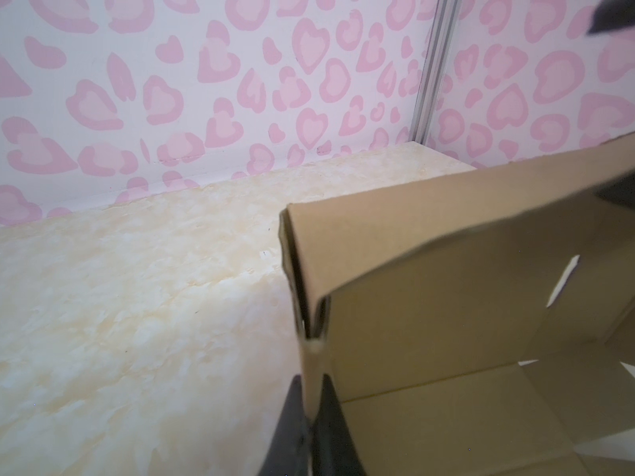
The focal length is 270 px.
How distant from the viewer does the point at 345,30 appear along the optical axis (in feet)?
1.594

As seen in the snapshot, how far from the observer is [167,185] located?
454mm

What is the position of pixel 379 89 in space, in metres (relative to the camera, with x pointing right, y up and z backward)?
(0.132, 0.300, -0.580)

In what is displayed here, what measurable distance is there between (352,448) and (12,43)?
0.517 meters

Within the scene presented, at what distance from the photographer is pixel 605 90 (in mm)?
411

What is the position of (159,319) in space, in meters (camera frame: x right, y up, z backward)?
(-0.152, -0.073, -0.251)

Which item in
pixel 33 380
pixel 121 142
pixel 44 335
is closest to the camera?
pixel 33 380

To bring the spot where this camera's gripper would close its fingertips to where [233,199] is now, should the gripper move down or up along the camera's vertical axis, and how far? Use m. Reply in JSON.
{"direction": "up", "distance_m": 0.109}

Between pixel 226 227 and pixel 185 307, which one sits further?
pixel 226 227

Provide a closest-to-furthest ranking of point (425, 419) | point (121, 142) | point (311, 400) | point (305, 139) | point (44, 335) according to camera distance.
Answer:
point (311, 400)
point (425, 419)
point (44, 335)
point (121, 142)
point (305, 139)

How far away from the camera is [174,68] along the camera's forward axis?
1.286 feet

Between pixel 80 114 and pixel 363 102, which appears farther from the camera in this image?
pixel 363 102

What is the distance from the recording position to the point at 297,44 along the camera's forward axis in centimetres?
45.9

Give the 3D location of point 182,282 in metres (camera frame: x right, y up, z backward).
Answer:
(-0.148, -0.046, -0.287)

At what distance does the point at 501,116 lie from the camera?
535 millimetres

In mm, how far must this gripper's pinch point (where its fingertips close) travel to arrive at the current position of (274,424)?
122

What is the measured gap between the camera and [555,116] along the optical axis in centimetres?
46.6

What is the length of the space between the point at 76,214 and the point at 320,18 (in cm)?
48.7

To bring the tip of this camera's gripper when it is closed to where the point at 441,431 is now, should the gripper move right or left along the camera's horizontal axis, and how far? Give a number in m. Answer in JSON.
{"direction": "right", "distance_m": 0.079}

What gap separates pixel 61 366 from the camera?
21.3 cm

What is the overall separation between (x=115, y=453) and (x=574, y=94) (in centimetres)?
70.0

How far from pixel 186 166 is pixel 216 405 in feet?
1.283

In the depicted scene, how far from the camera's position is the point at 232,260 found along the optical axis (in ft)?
1.038

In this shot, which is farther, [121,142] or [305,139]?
[305,139]

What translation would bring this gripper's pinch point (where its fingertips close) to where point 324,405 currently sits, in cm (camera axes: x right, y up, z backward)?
(0.6, 0.7, 1.9)

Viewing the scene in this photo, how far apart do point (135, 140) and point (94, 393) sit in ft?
1.154

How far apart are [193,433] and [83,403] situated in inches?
3.58
